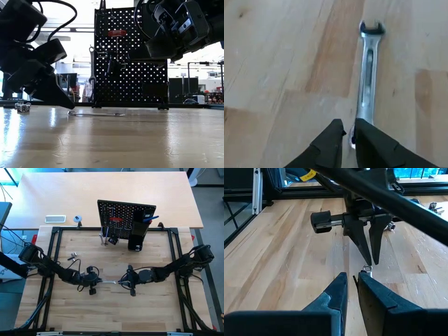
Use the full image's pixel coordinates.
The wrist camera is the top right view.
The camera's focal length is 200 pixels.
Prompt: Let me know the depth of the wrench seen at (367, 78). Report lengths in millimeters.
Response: 143 mm

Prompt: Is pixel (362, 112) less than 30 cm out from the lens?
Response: Yes

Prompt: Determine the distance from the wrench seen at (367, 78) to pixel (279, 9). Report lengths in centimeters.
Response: 11.0 cm

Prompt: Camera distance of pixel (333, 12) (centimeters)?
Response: 18.7 cm

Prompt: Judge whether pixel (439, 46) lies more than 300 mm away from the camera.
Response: No

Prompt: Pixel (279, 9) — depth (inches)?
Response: 7.5 in

